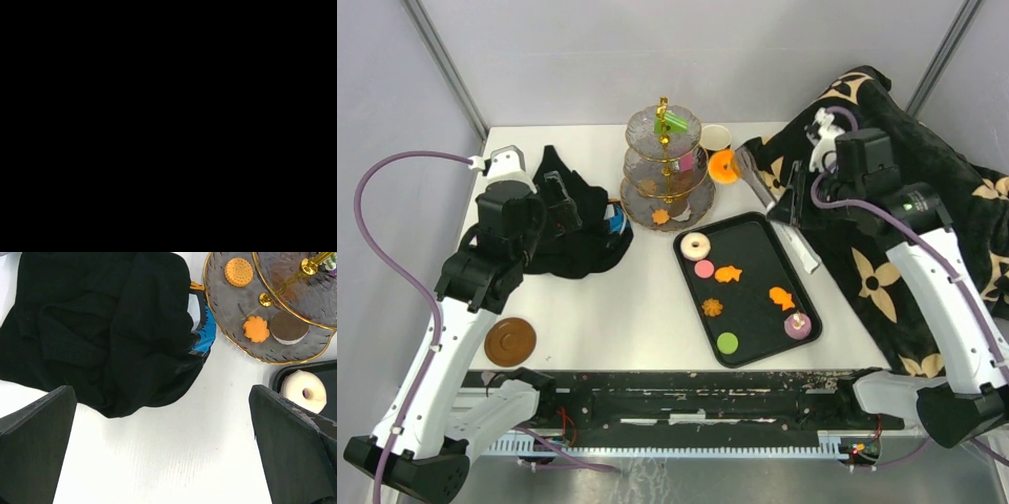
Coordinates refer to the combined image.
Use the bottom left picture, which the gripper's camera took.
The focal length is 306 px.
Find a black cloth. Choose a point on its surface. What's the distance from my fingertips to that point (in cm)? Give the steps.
Where the fingertips would meet: pixel (161, 392), depth ≈ 14.9 cm
Black cloth: pixel (102, 304), depth ≈ 39.0 cm
Forward = object depth - fingertip depth = 39.0 - 14.9 = 24.1 cm
Right of the fingertips ≈ -7.9 cm
Down from the fingertips ≈ -8.3 cm
Straight-line distance = √(forward² + right² + down²) = √(24.1² + (-7.9)² + (-8.3)²) = 26.7 cm
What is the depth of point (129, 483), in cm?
39.9
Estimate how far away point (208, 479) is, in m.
0.422
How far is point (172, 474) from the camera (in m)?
0.413
